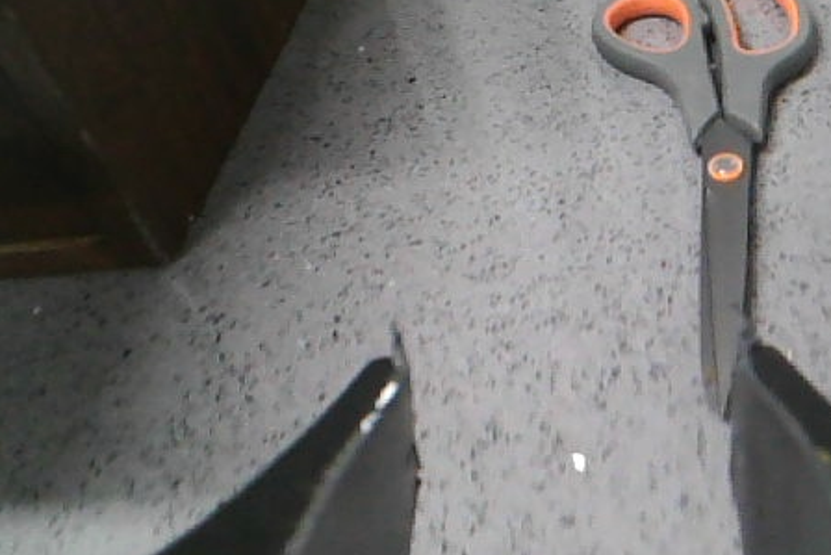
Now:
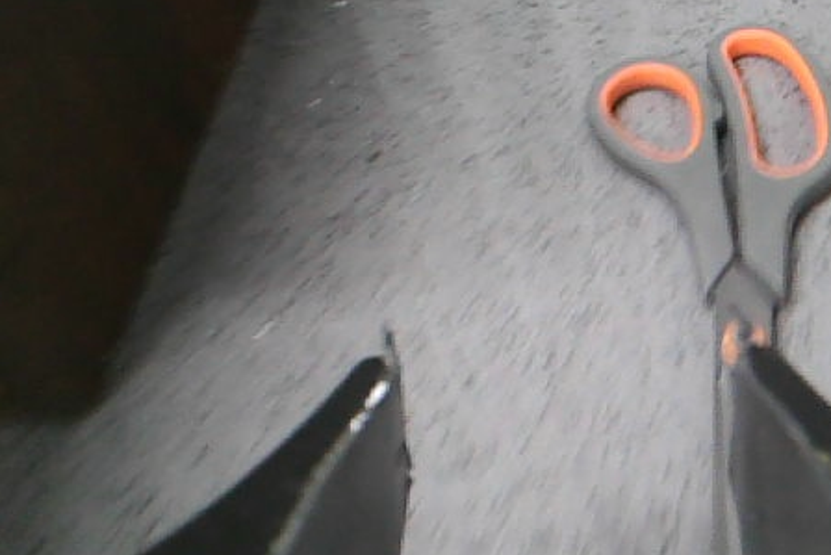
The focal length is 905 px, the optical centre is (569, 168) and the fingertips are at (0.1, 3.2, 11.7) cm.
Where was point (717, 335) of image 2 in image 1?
[705, 165]
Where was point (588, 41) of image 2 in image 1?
out of view
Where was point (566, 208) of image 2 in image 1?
[576, 101]
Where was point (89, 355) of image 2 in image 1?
[179, 214]
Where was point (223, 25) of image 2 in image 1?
out of view
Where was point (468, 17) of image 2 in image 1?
out of view
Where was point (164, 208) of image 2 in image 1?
[235, 120]
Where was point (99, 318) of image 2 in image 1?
[184, 184]
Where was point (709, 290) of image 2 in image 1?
[697, 139]
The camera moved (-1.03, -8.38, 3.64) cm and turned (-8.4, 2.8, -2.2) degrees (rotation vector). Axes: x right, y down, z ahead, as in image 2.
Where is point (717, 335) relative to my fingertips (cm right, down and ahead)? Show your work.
In image 1: (705, 165)
Lens distortion: small
Without the rotation = (705, 165) rotated by (8.4, -2.8, 2.2) degrees = (664, 36)
Shift in y = 36 - 335 = -299 px
Pixels from centre = 36 - 168 = -132 px
Depth = (focal length × move down - pixels from centre × move ahead) / shift = (905 × (-8.38) - (-132) × 3.64) / (-299) = (-7583.9 - (-480.48)) / (-299) = -7103.42 / (-299) = 23.8 cm
Right of the camera = (x - centre x) × depth / focal length = (717 - 569) × 23.8 / 905 = 3.9 cm
Down from the camera = (y - centre y) × depth / focal length = (335 - 168) × 23.8 / 905 = 4.4 cm
Offset = (right, down, depth) - fingertips = (3.9, 4.4, 23.8) - (0.1, 3.2, 11.7) = (3.8, 1.2, 12.1) cm
Between the fingers? no
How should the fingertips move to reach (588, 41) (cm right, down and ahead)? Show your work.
In image 1: out of view, so can't triangulate
Estimated depth ≈ 32.9 cm
Right of the camera = (x - centre x) × depth / focal length = (588 - 569) × 32.9 / 905 = 0.7 cm
Down from the camera = (y - centre y) × depth / focal length = (41 - 168) × 32.9 / 905 = -4.6 cm
Offset = (right, down, depth) - fingertips = (0.7, -4.6, 32.9) - (0.1, 3.2, 11.7) = (0.6, -7.8, 21.2) cm
Between the fingers? no
